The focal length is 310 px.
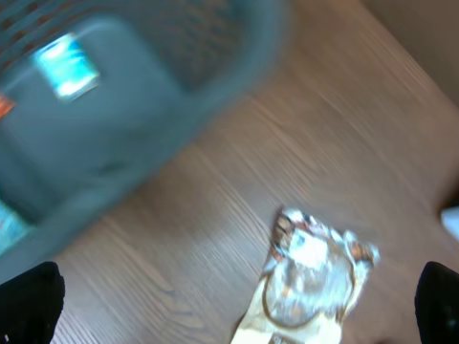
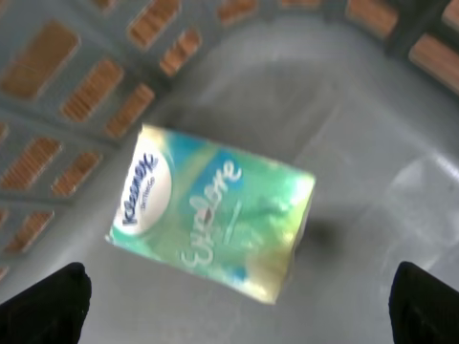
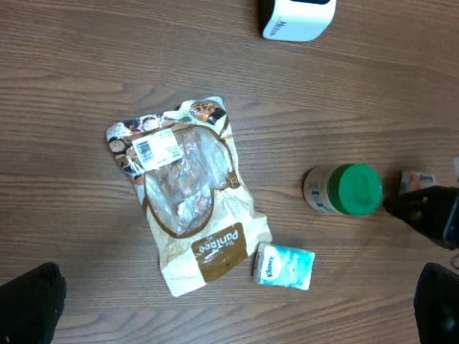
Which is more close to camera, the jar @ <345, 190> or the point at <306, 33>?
The jar @ <345, 190>
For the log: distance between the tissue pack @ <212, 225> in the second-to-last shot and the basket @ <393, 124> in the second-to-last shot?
~8.7 centimeters
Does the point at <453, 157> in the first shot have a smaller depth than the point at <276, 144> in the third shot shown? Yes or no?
No
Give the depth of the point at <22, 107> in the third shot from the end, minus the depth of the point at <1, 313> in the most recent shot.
34.1 centimeters
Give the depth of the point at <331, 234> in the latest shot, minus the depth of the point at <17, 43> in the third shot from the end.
9.6 centimeters
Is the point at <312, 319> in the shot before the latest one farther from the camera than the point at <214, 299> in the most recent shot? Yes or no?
No
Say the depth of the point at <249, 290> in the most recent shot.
~42.7 centimeters
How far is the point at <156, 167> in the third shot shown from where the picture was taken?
~36.8 centimeters
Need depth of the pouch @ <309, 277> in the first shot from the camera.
~44.0 centimeters
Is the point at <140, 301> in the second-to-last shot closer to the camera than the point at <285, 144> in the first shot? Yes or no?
Yes
